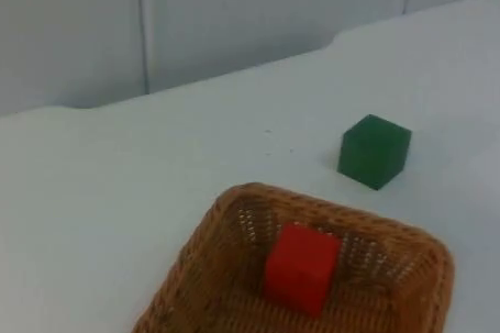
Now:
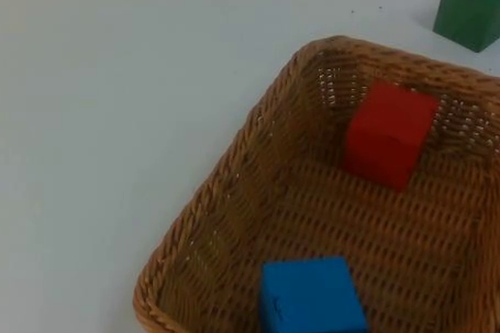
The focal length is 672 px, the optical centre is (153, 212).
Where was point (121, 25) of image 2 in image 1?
[64, 167]
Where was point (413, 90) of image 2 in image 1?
[320, 229]
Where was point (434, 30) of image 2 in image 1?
[338, 170]
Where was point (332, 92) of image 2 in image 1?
[252, 230]
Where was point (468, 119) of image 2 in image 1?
[369, 253]
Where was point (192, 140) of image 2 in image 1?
[131, 272]
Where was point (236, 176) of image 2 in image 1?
[171, 309]
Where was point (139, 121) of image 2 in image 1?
[82, 255]
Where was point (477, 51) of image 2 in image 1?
[376, 188]
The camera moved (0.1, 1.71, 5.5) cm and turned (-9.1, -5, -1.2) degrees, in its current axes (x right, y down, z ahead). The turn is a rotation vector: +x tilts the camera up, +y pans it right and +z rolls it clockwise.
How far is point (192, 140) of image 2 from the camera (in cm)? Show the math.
Match in image 1: (131, 272)
Lens distortion: small
With the camera's turn undone = (131, 272) rotated by (9.1, 5, 1.2) degrees = (190, 165)
Disparity in y = 165 - 140 = 25 px
Pixels from centre = 165 - 212 = -47 px
Depth = (focal length · move down - pixels from centre · move ahead) / disparity = (672 · 1.71 - (-47) · 5.5) / 25 = (1149.12 - (-258.5)) / 25 = 1407.62 / 25 = 56.3 cm
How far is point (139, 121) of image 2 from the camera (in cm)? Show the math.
Match in image 1: (82, 255)
Lens distortion: small
With the camera's turn undone = (82, 255) rotated by (9.1, 5, 1.2) degrees = (141, 147)
Disparity in y = 147 - 121 = 26 px
Pixels from centre = 147 - 212 = -65 px
Depth = (focal length · move down - pixels from centre · move ahead) / disparity = (672 · 1.71 - (-65) · 5.5) / 26 = (1149.12 - (-357.5)) / 26 = 1506.62 / 26 = 57.9 cm
